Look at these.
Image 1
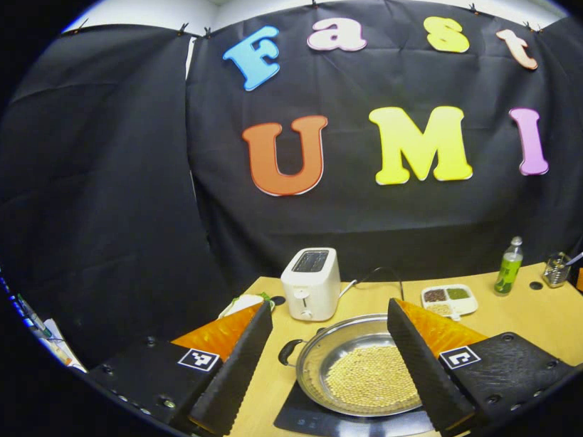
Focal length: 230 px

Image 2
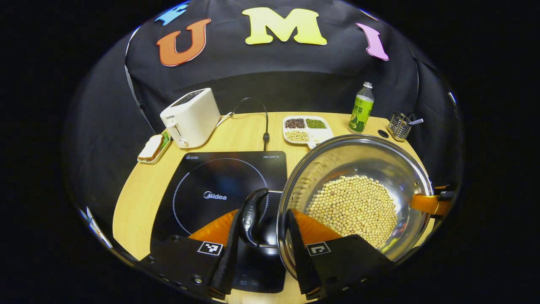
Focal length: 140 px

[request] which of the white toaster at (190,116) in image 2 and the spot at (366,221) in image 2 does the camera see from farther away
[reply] white toaster at (190,116) in image 2
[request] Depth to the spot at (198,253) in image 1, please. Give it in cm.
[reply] 88.6
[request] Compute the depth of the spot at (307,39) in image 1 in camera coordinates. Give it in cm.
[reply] 63.3
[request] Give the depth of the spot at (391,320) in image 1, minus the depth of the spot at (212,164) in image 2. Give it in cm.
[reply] -16.2
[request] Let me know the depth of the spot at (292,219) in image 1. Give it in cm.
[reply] 80.4
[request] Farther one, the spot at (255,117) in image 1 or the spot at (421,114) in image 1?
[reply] spot at (255,117) in image 1
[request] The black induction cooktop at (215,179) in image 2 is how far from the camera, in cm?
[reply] 25.6
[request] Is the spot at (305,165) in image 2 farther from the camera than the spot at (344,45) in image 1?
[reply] no
